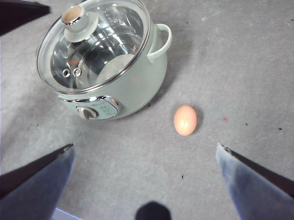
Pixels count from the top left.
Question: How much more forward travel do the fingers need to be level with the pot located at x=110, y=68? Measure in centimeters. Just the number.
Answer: 38.4

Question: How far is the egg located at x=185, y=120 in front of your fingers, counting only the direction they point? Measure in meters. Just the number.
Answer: 0.227

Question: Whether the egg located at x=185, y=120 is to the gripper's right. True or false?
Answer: True

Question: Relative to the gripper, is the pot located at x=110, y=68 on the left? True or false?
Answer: True

